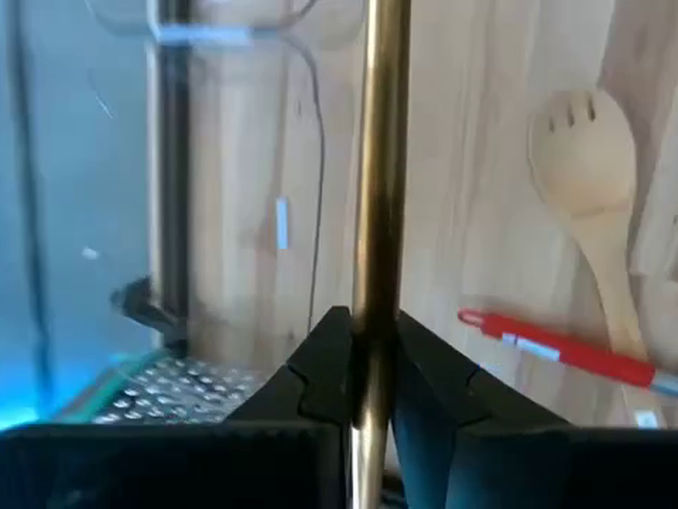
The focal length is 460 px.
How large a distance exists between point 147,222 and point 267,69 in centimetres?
19.3

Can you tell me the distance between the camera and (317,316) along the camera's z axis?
0.41m

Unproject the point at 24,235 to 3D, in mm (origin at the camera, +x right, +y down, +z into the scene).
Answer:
(-1216, -74, 1718)

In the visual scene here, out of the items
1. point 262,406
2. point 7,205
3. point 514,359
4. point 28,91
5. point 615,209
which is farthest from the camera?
point 7,205

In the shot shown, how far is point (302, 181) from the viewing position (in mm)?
384

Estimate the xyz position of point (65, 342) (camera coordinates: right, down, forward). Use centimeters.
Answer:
(-109.3, 35.3, 178.1)

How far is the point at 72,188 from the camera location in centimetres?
158.3

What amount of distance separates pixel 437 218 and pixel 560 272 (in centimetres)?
9.6

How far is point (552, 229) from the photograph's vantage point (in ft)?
1.08

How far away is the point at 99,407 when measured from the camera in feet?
1.18

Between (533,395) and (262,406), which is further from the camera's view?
(533,395)

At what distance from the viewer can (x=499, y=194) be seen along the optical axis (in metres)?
0.34

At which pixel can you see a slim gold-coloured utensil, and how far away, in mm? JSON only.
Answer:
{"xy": [379, 170], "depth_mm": 88}

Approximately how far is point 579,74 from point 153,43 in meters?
0.33

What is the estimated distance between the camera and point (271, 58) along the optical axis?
0.37 meters

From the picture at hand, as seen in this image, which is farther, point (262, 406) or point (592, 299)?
point (592, 299)

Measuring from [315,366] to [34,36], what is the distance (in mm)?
1895

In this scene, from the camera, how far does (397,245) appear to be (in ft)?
0.30
